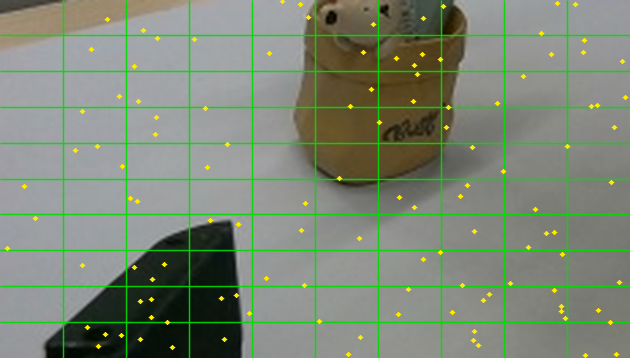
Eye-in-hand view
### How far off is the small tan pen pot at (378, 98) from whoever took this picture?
0.273 m

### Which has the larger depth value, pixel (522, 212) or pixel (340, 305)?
pixel (522, 212)

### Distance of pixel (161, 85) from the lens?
0.379 m

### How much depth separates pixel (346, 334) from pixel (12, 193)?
0.065 m

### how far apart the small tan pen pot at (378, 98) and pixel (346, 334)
0.108 m

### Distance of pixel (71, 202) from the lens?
0.296 m

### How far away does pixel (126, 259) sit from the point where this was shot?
0.268 m

